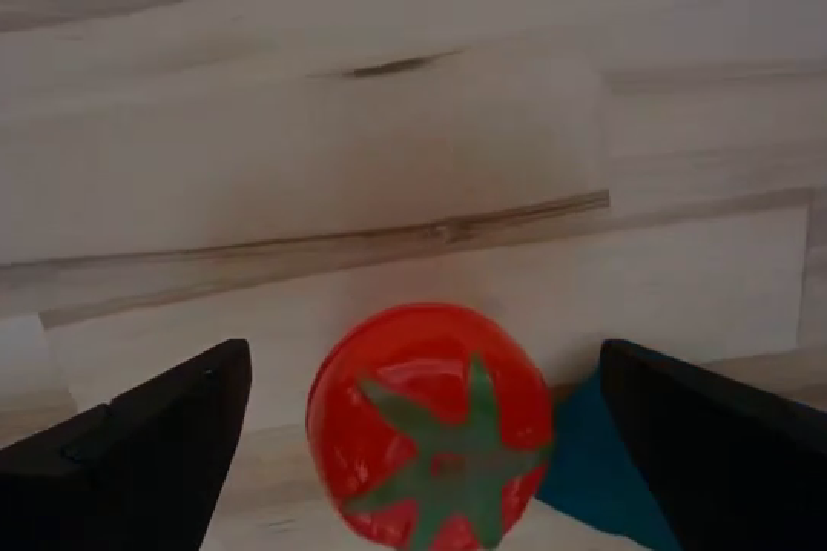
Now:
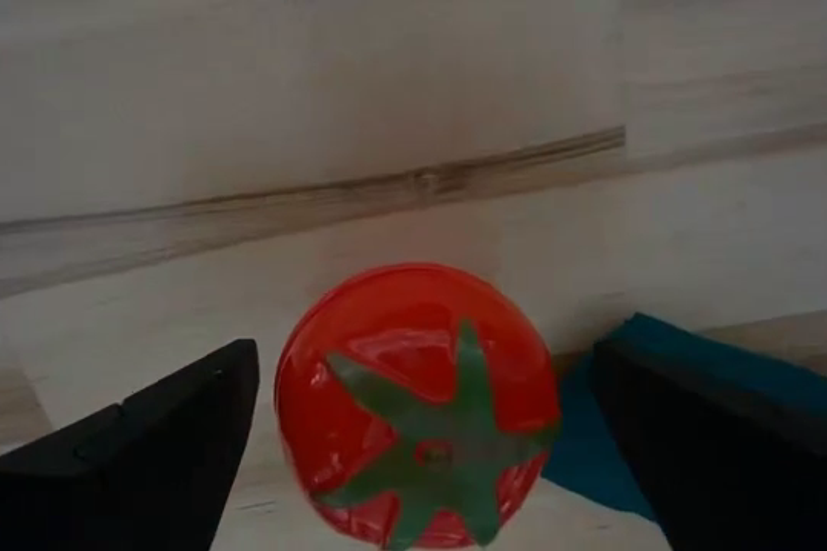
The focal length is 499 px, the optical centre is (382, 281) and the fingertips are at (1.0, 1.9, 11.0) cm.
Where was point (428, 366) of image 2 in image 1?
[445, 391]
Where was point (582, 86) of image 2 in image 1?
[571, 157]
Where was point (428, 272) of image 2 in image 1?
[443, 310]
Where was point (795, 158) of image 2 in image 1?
[754, 221]
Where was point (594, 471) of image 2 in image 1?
[584, 493]
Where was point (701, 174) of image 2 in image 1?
[675, 231]
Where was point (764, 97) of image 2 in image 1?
[728, 170]
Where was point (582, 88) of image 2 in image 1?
[571, 158]
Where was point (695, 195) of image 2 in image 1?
[671, 249]
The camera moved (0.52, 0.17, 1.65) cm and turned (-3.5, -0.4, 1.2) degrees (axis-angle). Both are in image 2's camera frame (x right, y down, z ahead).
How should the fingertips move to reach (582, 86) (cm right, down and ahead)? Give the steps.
Match in image 1: (571, 157)
Lens distortion: small
Without the rotation = (571, 157) rotated by (3.5, 0.4, -1.2) degrees = (575, 120)
Shift in y = 120 - 86 = 34 px
Pixels from centre = 120 - 281 = -161 px
Depth = (focal length * move down - pixels from centre * move ahead) / shift = (499 * 0.17 - (-161) * 1.65) / 34 = (84.83 - (-265.65)) / 34 = 350.48 / 34 = 10.3 cm
Right of the camera = (x - centre x) * depth / focal length = (582 - 382) * 10.3 / 499 = 4.1 cm
Down from the camera = (y - centre y) * depth / focal length = (86 - 281) * 10.3 / 499 = -4.0 cm
From the fingertips = (right, down, depth) - fingertips = (4.1, -4.0, 10.3) - (1.0, 1.9, 11.0) = (3.1, -5.9, -0.7) cm
Would the fingertips close on that exact spot? no
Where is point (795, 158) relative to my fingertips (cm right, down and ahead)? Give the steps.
Match in image 1: (754, 221)
Lens distortion: small
Without the rotation = (754, 221) rotated by (3.5, 0.4, -1.2) degrees = (761, 181)
Shift in x = 761 - 795 = -34 px
Pixels from centre = 761 - 382 = 379 px
Depth = (focal length * move right - pixels from centre * move ahead) / shift = (499 * 0.52 - 379 * 1.65) / (-34) = (259.48 - 625.35) / (-34) = -365.87 / (-34) = 10.8 cm
Right of the camera: about 9.1 cm
Down from the camera: about -2.7 cm
From the fingertips = (right, down, depth) - fingertips = (9.1, -2.7, 10.8) - (1.0, 1.9, 11.0) = (8.1, -4.6, -0.2) cm
Would the fingertips close on that exact spot? no
